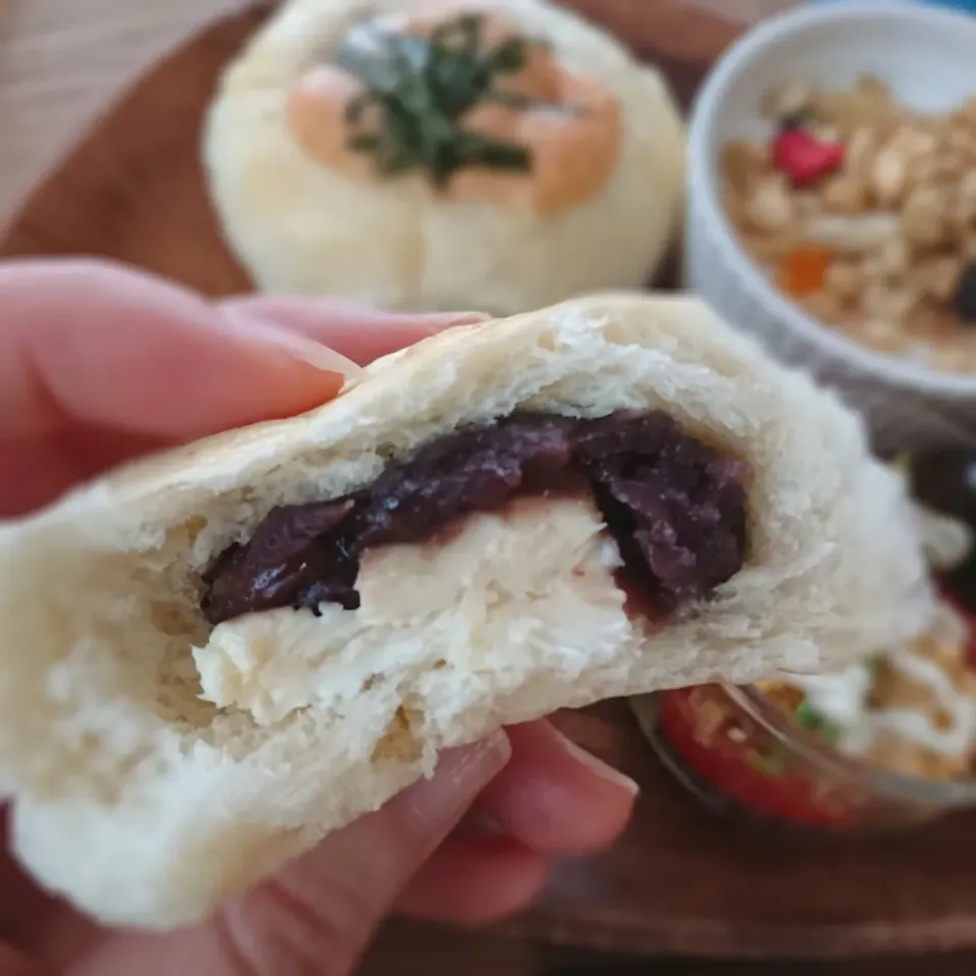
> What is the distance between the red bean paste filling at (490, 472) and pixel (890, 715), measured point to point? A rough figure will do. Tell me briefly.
Between the red bean paste filling at (490, 472) and pixel (890, 715), the distance is 10 centimeters.
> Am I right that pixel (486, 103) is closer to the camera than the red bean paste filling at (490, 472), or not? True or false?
false
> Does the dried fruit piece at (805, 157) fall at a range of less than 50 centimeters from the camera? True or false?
true
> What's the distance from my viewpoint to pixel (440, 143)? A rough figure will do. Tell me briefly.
The estimated depth of pixel (440, 143) from the camera is 26 centimeters.
